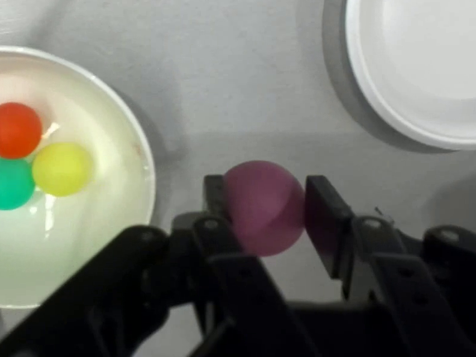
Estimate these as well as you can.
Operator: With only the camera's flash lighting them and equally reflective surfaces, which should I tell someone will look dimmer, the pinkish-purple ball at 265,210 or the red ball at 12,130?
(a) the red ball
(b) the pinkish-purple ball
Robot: (a)
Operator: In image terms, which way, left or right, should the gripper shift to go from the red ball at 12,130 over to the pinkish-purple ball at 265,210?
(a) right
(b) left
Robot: (a)
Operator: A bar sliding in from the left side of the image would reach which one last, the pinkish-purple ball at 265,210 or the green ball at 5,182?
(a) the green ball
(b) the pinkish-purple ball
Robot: (b)
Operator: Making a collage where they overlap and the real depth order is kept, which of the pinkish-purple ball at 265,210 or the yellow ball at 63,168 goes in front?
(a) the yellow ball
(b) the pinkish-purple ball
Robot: (b)
